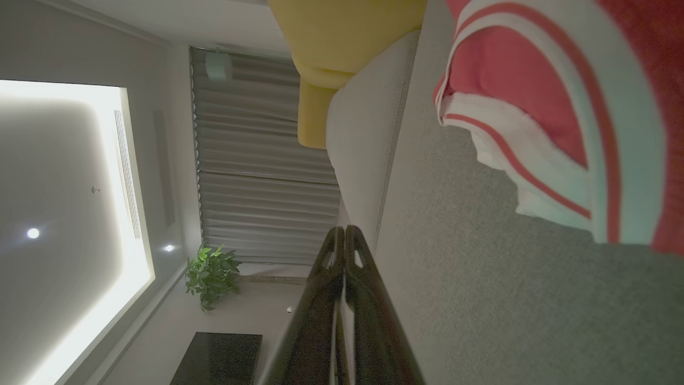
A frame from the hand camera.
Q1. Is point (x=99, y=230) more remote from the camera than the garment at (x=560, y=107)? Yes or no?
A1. Yes.

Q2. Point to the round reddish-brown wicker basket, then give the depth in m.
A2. I can't see the round reddish-brown wicker basket here.

